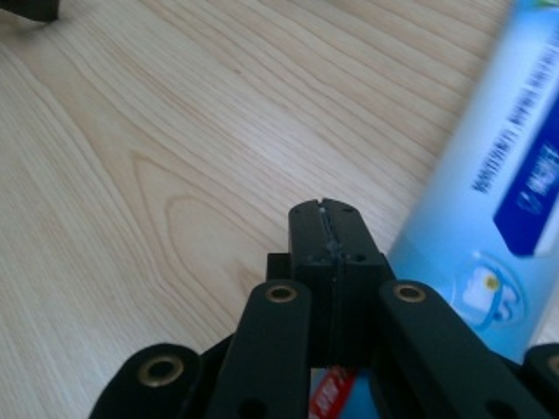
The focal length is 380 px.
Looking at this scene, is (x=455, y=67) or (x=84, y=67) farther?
(x=84, y=67)

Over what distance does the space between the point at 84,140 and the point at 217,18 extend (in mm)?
85

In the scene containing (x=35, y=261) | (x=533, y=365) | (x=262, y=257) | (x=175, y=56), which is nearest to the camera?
(x=533, y=365)

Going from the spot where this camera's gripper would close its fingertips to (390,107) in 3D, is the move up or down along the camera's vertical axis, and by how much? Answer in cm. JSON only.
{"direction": "up", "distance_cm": 4.5}

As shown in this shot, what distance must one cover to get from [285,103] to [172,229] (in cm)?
6.7

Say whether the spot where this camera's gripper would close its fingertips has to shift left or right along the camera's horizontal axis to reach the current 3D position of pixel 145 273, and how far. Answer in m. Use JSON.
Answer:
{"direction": "left", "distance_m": 0.059}

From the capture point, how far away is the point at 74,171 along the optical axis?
0.165 m

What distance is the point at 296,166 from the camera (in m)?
0.141

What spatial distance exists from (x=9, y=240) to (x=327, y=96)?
14.2cm

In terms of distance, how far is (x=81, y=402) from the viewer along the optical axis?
0.124 metres

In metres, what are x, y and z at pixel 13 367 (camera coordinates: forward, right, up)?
(0.134, -0.093, -0.055)

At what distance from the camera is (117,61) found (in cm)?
18.7

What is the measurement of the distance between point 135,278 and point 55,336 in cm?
3.4

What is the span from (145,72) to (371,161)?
0.380ft

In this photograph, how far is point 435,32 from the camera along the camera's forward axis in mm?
152

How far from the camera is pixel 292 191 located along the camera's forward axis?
138 millimetres

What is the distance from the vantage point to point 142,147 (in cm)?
16.2

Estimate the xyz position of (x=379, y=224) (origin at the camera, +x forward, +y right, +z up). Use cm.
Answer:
(12.5, 3.3, -0.5)

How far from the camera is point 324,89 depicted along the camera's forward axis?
15.3 centimetres

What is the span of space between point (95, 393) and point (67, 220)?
68 millimetres

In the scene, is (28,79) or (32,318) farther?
(28,79)

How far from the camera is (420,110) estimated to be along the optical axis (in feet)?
0.457

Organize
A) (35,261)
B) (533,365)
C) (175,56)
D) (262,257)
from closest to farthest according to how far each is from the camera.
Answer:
(533,365) → (262,257) → (35,261) → (175,56)

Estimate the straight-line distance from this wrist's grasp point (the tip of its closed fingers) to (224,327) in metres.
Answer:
0.044

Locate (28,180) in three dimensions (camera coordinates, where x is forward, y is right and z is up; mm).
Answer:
(168, -110, 13)

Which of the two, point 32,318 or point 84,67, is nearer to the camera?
point 32,318

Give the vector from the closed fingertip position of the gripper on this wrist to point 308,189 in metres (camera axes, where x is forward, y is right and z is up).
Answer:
(0.024, -0.001, 0.014)
